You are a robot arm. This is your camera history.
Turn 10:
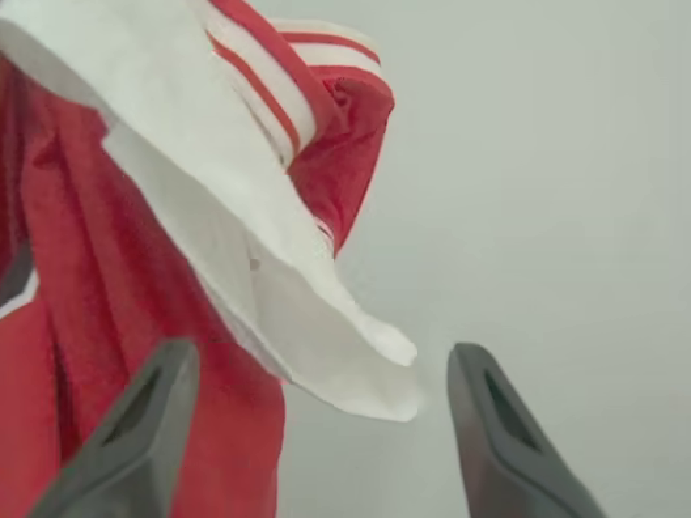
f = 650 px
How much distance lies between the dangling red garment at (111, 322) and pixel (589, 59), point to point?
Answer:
439 millimeters
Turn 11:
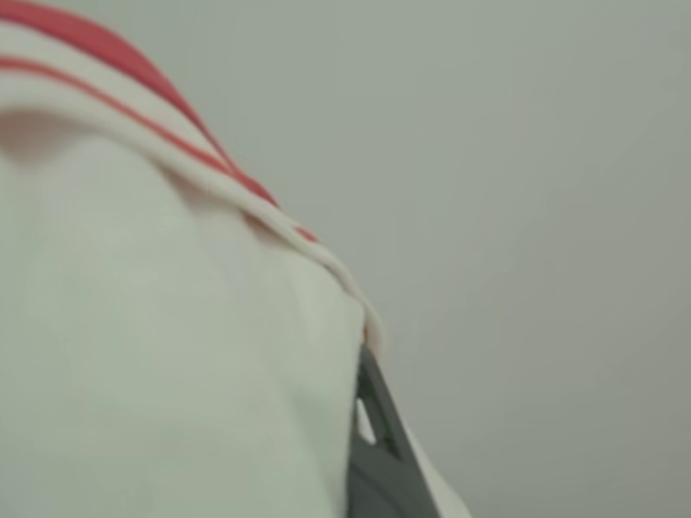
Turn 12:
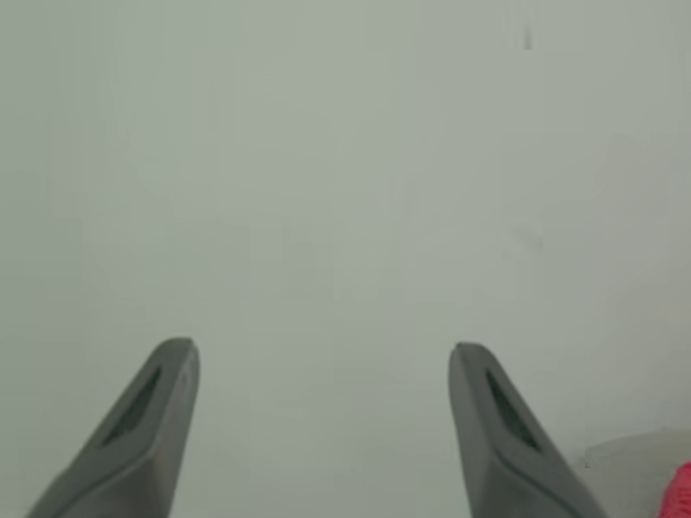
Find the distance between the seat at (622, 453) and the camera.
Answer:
439 millimeters
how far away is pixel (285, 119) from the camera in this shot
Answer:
545 millimeters
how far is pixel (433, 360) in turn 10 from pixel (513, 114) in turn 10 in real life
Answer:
226 millimeters
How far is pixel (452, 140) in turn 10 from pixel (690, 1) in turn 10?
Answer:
190 millimeters
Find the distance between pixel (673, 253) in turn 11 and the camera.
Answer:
631 millimeters
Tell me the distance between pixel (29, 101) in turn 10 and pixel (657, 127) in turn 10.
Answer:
453 millimeters
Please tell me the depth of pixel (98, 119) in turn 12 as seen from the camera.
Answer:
567 millimeters
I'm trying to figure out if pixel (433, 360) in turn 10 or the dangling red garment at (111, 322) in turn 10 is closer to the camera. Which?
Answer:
The dangling red garment at (111, 322) in turn 10
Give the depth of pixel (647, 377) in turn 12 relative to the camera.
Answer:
568 millimeters
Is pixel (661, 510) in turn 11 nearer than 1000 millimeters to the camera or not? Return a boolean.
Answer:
True
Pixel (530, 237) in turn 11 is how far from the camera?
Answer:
614 millimeters
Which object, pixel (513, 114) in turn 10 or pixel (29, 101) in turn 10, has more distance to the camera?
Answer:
Pixel (513, 114) in turn 10
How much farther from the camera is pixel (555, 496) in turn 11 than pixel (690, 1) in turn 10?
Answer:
203 millimeters
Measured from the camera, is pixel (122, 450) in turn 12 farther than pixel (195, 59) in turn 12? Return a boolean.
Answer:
False
